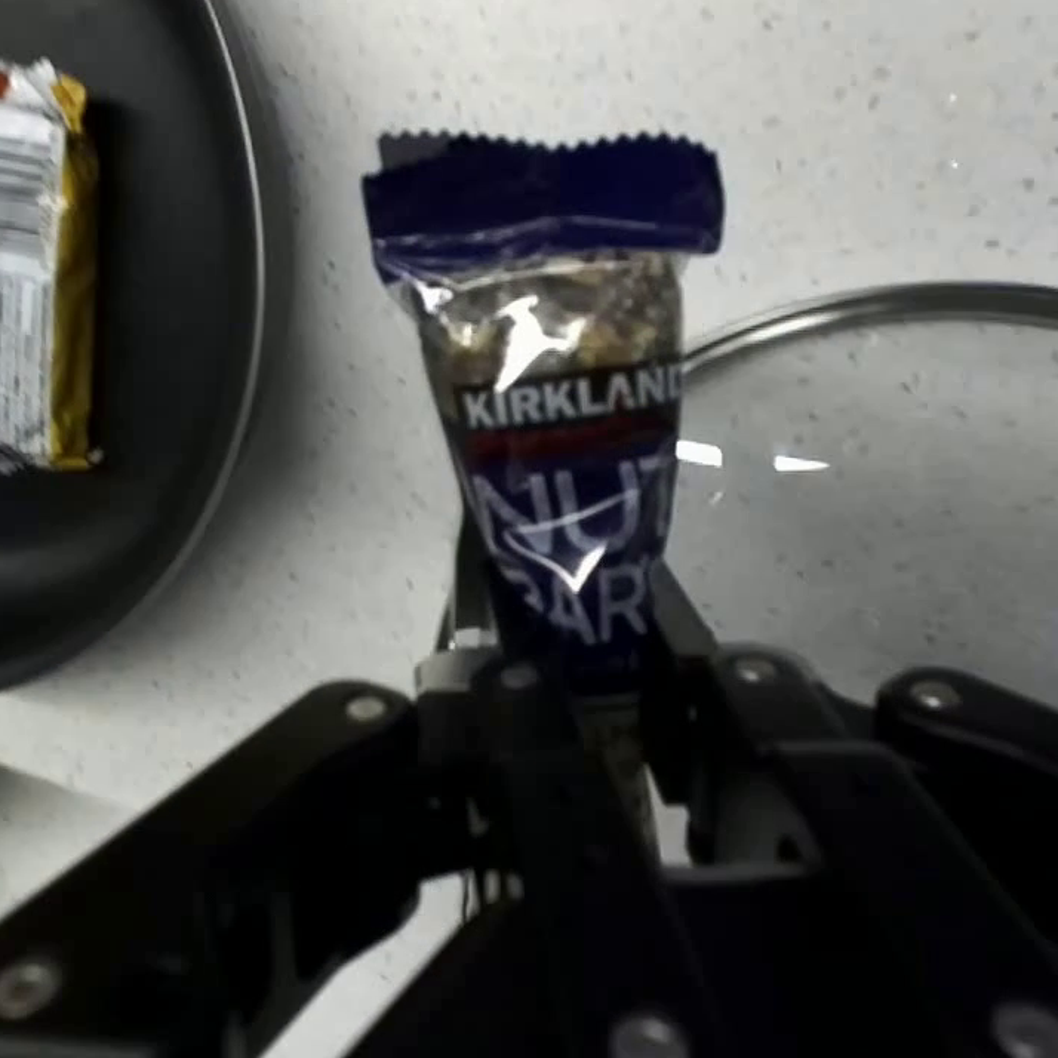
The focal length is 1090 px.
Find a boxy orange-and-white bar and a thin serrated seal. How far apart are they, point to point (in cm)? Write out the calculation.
Boxy orange-and-white bar: at (8, 286), depth ≈ 31.2 cm
Thin serrated seal: at (543, 197), depth ≈ 12.9 cm
Difference in the image plane ≈ 12.9 cm
Depth difference = 31.2 - 12.9 = 18.3 cm
Total distance = √(difference in the image plane² + depth difference²) = √(12.9² + 18.3²) = 22.4 cm
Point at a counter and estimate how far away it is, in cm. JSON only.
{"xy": [873, 154], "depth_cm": 28.2}
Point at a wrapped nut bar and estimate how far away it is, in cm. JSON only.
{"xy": [556, 391], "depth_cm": 13.3}
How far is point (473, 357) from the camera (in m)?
0.134
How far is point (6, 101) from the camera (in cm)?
29.8
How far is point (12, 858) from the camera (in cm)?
42.4
